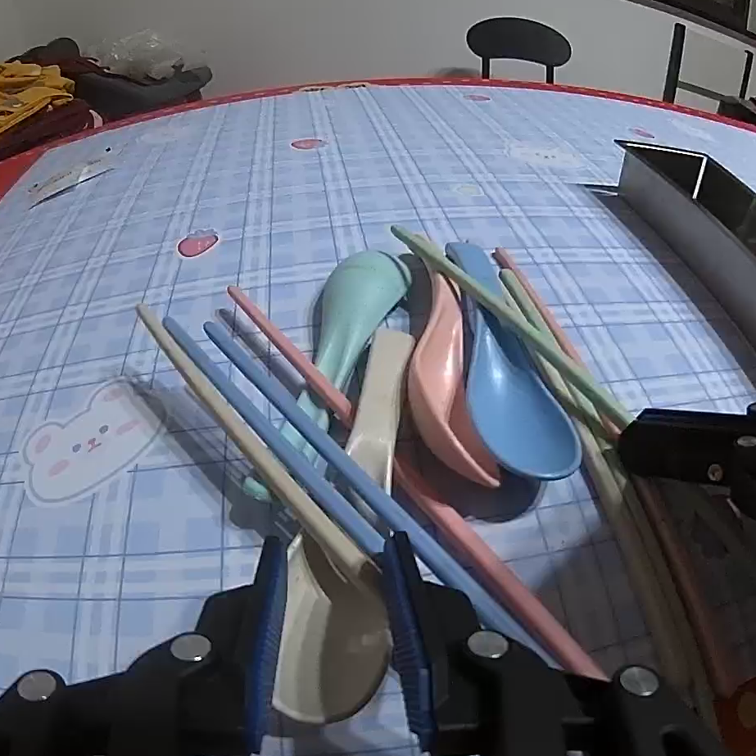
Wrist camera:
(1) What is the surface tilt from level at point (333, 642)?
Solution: 7°
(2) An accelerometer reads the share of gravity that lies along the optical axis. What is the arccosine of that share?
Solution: 43°
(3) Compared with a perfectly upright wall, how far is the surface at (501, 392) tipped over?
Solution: 80°
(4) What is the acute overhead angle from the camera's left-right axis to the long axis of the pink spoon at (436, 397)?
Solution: 87°
